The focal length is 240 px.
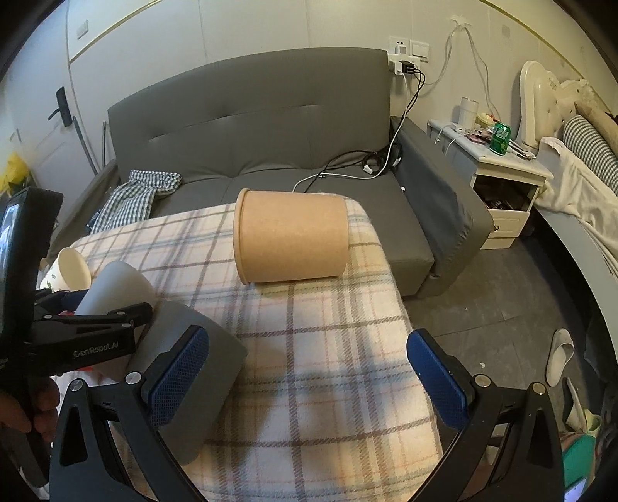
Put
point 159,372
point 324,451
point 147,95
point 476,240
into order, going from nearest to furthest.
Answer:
1. point 159,372
2. point 324,451
3. point 476,240
4. point 147,95

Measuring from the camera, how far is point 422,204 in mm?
597

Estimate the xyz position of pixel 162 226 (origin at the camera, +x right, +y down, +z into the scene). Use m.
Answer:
(-0.224, -0.050, 0.311)

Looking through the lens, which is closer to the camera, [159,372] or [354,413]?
[159,372]

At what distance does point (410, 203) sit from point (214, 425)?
71.6 centimetres

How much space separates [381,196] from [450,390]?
0.682 m

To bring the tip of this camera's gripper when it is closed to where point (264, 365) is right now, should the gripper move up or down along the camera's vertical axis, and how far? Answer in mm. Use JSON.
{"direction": "down", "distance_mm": 48}

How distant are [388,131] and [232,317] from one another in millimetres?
816

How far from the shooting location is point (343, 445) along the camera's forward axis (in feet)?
0.418

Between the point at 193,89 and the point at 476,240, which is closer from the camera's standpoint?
the point at 476,240

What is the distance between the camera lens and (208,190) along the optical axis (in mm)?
765

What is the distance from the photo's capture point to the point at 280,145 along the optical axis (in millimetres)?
774

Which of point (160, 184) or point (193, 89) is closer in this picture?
point (193, 89)

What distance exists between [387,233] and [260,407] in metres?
0.522

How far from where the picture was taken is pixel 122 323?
0.120 meters

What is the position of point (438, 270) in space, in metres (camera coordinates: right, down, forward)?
(0.324, 0.027, 0.536)

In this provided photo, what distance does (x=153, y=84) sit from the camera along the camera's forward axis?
58.6 cm

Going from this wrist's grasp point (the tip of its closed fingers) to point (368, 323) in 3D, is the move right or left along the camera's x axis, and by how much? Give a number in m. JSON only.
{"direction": "right", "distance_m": 0.050}

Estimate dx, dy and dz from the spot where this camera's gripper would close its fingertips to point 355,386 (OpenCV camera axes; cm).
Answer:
(3.4, 5.9, 2.9)

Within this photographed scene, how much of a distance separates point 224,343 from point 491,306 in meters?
0.958

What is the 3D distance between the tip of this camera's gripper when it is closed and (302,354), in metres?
0.064

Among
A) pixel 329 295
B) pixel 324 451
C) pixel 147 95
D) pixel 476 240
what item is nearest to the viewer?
pixel 324 451

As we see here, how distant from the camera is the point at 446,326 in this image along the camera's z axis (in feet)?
2.271

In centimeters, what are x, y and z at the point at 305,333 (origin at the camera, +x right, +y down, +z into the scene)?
(-0.3, 6.2, 19.3)

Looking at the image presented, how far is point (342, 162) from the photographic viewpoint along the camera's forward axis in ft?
2.636

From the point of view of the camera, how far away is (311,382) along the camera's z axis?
0.163 m
